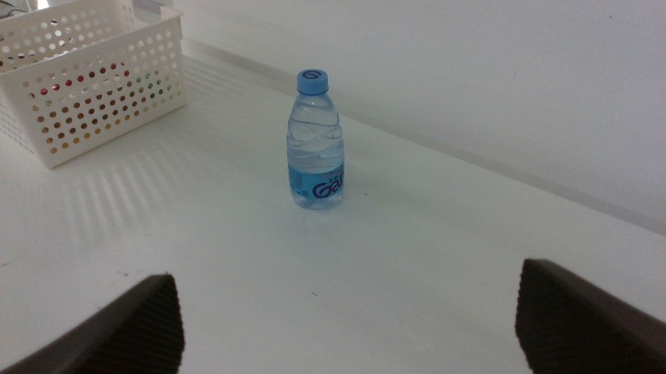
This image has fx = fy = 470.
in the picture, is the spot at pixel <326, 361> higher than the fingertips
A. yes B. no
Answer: B
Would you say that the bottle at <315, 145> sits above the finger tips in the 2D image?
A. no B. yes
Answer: B
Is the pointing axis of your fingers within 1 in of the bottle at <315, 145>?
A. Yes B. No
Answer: B
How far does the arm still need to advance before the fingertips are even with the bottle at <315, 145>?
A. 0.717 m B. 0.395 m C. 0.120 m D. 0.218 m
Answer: B
